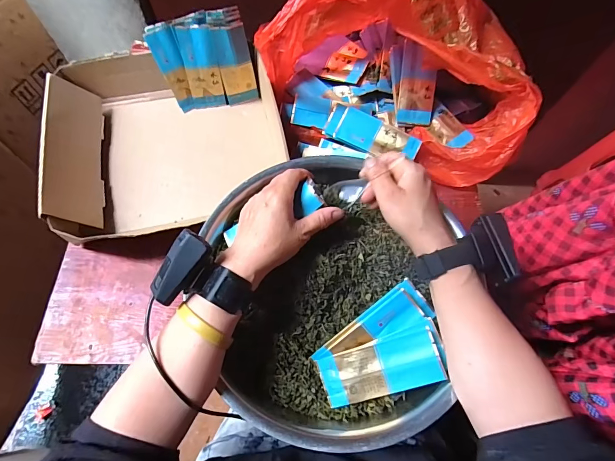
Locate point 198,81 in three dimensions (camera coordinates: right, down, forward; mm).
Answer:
(-184, -251, 587)

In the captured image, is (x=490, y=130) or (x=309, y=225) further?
(x=490, y=130)

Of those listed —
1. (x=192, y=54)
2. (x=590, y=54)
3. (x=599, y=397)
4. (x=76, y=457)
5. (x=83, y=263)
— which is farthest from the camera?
(x=590, y=54)

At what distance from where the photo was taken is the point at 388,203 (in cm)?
36.8

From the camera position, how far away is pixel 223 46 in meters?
0.555

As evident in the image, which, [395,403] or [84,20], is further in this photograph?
[84,20]

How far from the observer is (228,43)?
1.806 feet

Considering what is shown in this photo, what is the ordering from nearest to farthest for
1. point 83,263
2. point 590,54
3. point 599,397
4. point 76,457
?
1. point 76,457
2. point 599,397
3. point 83,263
4. point 590,54

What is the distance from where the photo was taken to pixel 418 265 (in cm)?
36.7

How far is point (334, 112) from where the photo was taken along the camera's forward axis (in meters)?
0.559

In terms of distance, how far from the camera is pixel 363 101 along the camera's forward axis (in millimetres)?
590

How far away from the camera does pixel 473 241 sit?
0.349 metres

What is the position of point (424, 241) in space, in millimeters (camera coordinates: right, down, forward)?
(119, 11, 356)

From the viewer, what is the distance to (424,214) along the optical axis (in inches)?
14.09

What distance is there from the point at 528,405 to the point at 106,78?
727 millimetres

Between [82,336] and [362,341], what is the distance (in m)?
0.365

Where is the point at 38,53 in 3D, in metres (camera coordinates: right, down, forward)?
(-0.630, -0.414, 0.816)

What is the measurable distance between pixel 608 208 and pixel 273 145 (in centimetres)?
45.6

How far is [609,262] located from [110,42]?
0.981 metres

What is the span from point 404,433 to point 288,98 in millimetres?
512

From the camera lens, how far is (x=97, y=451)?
0.892ft

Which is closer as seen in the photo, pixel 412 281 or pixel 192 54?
pixel 412 281

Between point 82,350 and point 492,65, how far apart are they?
0.656m
